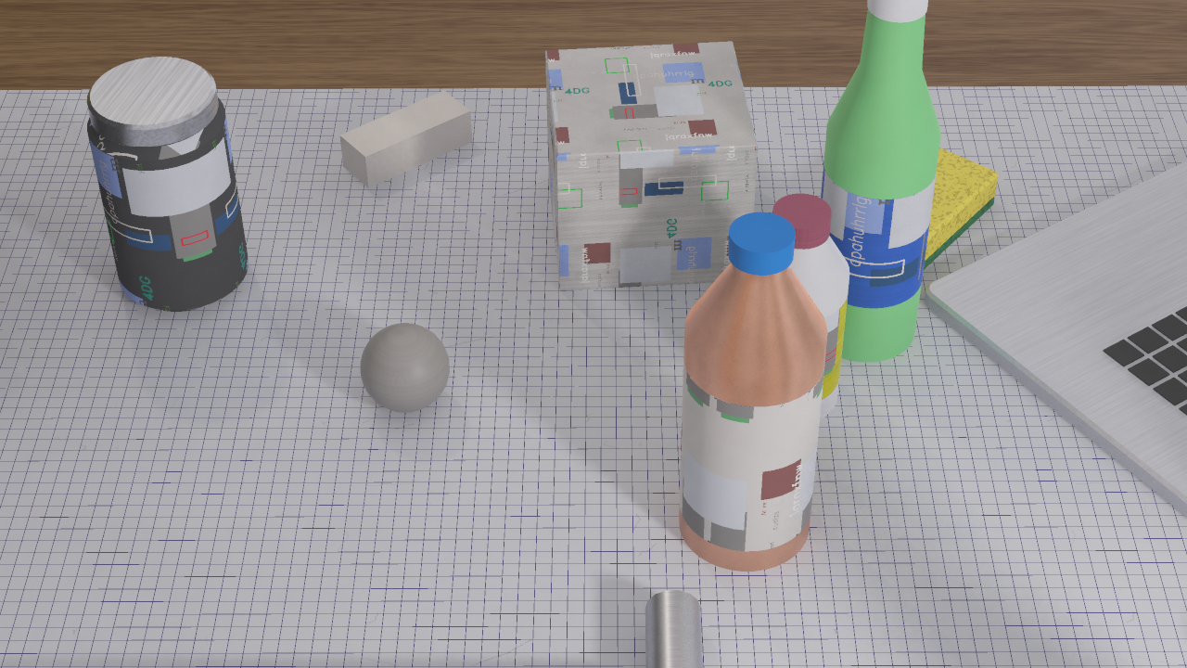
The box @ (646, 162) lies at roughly 111.3 centimetres from the camera.
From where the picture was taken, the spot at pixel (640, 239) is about 114.9 centimetres away.
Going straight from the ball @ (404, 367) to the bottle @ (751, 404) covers 21.9 centimetres.
